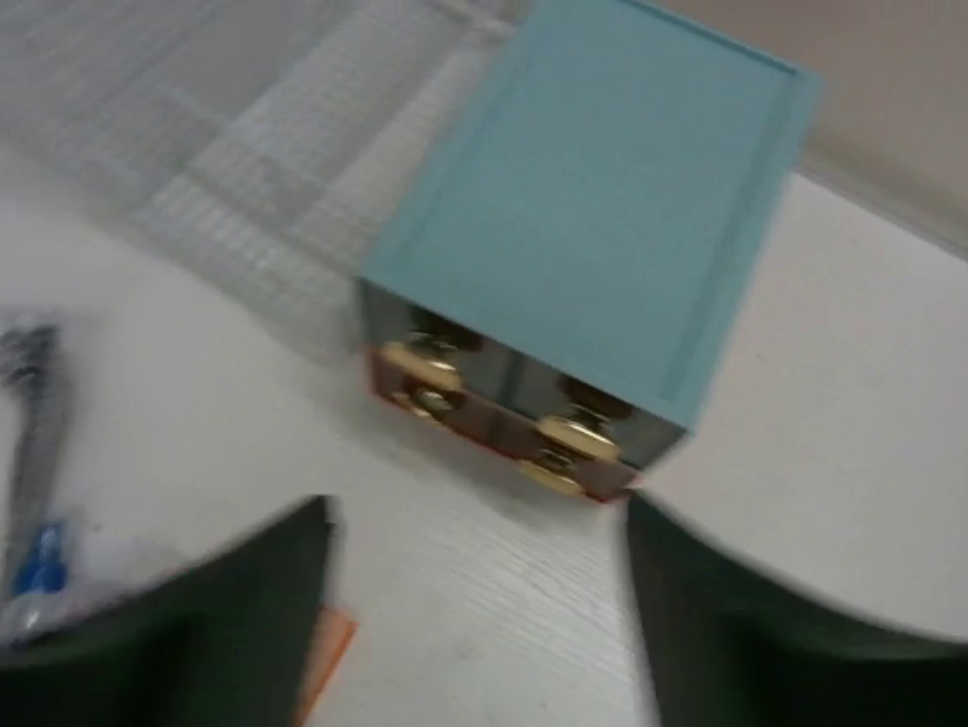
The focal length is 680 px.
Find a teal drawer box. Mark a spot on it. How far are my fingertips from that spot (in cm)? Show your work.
Where the fingertips would meet: at (476, 507), depth ≈ 14.9 cm
Teal drawer box: at (575, 237), depth ≈ 31.8 cm
Ahead = object depth - fingertip depth = 31.8 - 14.9 = 16.9 cm
Right of the fingertips ≈ 4.0 cm
Down from the fingertips ≈ -10.4 cm
Straight-line distance = √(ahead² + right² + down²) = √(16.9² + 4.0² + (-10.4)²) = 20.2 cm
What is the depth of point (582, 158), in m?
0.335
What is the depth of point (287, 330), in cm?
44.4
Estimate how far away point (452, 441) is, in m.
0.431
